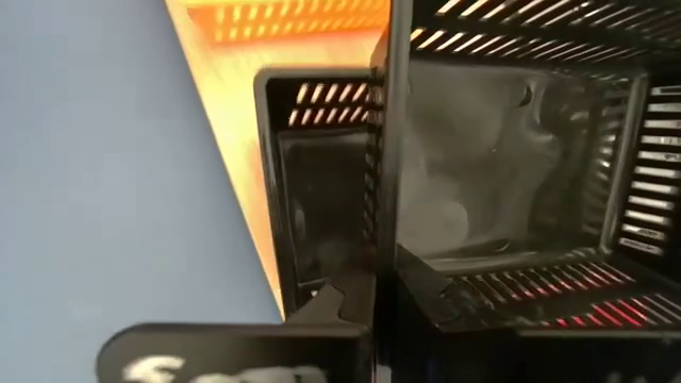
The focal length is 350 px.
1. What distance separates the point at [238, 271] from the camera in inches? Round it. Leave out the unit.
9
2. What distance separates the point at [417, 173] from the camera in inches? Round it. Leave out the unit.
7
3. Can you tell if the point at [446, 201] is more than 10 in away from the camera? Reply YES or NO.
NO
